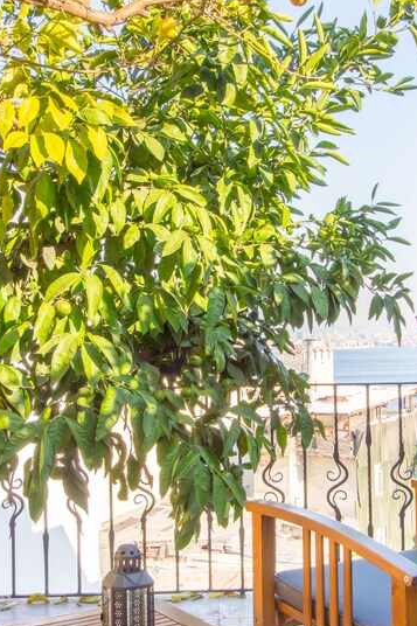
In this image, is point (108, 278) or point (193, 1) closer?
point (193, 1)

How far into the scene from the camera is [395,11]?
2.16 meters

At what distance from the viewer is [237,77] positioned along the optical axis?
1.90 metres

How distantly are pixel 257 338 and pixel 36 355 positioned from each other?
733 millimetres

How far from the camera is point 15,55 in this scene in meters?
1.82

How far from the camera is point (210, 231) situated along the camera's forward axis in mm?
1769

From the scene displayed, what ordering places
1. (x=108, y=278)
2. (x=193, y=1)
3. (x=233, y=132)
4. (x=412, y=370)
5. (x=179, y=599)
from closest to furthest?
1. (x=193, y=1)
2. (x=108, y=278)
3. (x=233, y=132)
4. (x=179, y=599)
5. (x=412, y=370)

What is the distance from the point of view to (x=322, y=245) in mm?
2429

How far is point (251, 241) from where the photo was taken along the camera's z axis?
86.8 inches

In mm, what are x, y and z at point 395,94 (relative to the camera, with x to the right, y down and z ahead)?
(560, -655, 2318)

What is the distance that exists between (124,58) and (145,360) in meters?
0.83

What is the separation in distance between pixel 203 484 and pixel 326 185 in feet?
3.25

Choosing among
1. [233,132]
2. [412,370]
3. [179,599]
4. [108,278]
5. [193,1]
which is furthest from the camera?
[412,370]

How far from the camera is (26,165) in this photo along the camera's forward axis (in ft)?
5.25

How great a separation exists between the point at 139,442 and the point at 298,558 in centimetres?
588

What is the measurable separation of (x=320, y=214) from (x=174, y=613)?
51.2 inches

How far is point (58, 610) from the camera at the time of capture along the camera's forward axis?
134 inches

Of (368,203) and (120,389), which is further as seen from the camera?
(368,203)

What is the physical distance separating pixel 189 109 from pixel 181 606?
224 centimetres

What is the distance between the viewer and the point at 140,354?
89.9 inches

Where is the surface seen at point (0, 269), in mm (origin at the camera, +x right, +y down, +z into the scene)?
(-499, -104, 1905)

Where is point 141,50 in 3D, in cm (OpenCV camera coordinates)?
(-17, -67, 203)

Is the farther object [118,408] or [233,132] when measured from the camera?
[233,132]
